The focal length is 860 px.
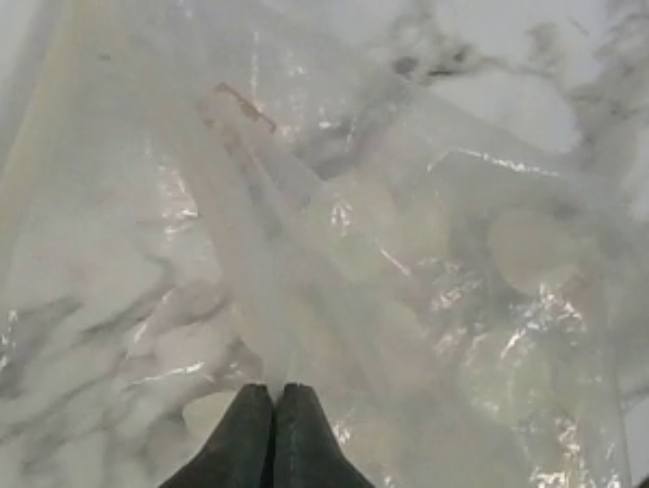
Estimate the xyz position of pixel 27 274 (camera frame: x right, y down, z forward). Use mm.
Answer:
(-78, 8, 222)

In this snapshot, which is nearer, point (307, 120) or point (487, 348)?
point (307, 120)

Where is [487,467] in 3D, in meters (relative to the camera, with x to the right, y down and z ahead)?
(0.061, 0.083, 0.313)

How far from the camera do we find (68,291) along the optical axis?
0.23 metres

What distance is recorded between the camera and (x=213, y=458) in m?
0.11

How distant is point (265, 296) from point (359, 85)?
69 mm

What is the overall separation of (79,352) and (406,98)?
124mm

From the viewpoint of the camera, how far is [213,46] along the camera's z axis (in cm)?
23.4

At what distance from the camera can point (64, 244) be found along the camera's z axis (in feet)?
0.74

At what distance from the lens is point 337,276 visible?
0.27m

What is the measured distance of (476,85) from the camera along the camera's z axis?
0.28m

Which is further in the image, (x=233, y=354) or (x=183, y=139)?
(x=233, y=354)

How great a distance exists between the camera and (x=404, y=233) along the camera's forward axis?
0.907ft

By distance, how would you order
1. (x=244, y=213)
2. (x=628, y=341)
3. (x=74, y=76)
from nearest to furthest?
(x=74, y=76)
(x=244, y=213)
(x=628, y=341)

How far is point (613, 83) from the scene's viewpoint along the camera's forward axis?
306 mm

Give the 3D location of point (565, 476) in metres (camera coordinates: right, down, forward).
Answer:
(0.096, 0.092, 0.334)

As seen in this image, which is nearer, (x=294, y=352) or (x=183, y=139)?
(x=183, y=139)

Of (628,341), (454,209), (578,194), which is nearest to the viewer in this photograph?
(454,209)

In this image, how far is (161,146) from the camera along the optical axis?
0.764 feet

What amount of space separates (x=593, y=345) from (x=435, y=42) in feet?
0.45

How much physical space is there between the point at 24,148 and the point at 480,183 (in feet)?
0.48

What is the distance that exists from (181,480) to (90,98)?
0.14 meters

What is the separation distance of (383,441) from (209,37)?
5.65 inches
